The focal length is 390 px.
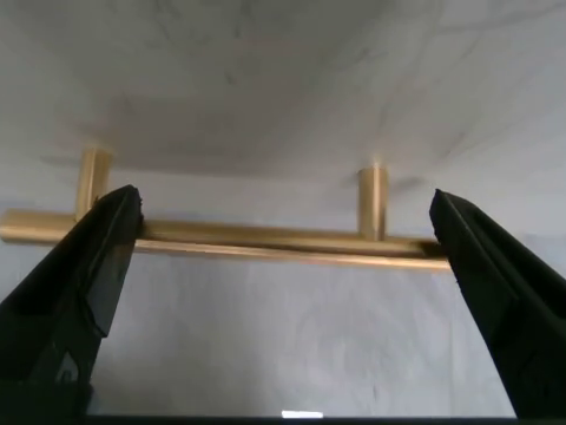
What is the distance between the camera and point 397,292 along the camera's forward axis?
55.5 centimetres

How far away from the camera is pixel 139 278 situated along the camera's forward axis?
0.526m

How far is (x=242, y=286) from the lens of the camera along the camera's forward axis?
1.764 feet

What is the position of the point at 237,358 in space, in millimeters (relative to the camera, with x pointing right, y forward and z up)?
(-64, 532, -203)

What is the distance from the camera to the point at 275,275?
54.1 centimetres

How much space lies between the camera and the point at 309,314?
1.780 ft

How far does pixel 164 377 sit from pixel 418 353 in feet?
1.168

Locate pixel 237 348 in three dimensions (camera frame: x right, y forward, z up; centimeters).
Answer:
(-6.4, 53.2, -19.0)

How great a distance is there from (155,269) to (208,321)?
0.341 feet

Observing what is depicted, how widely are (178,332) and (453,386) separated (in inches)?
15.38

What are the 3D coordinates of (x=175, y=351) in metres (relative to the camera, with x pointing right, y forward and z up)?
(-0.150, 0.524, -0.193)

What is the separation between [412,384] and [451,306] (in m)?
0.122

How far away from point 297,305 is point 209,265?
0.136 meters

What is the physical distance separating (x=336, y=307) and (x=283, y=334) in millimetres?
84

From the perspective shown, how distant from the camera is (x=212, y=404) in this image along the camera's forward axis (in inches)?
20.59

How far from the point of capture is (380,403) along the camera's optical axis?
0.540 m

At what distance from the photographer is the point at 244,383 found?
1.742 feet

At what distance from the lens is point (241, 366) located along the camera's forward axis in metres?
0.532
